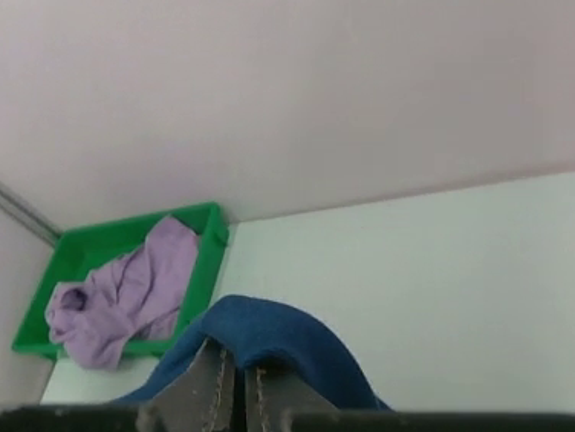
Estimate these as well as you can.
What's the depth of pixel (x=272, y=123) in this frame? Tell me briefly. That's 28.4 inches.
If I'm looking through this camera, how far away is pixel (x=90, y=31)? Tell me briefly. It's roughly 25.8 inches from the lens.
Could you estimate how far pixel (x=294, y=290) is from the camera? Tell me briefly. I'd estimate 30.1 inches.
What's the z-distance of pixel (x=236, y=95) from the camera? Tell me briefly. 27.3 inches from the camera.
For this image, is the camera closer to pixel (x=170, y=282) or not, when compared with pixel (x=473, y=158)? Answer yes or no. no
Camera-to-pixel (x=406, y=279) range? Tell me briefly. About 27.2 inches from the camera.
